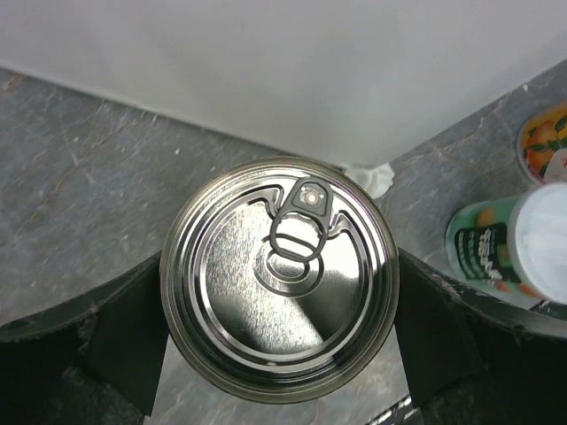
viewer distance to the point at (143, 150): 22.5cm
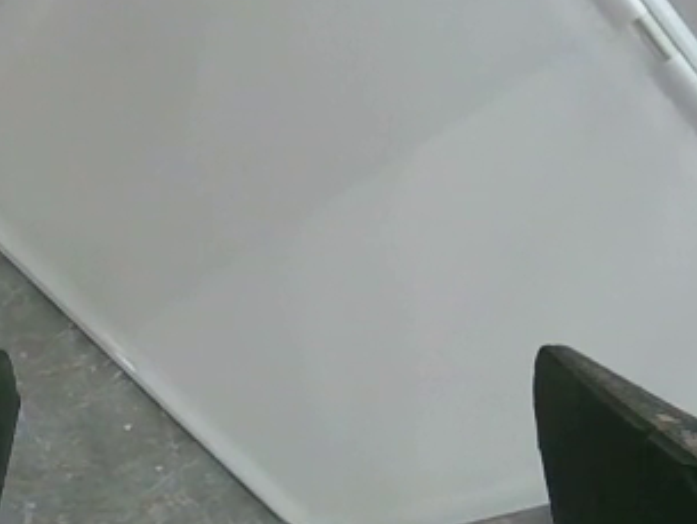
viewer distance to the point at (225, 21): 29.5cm
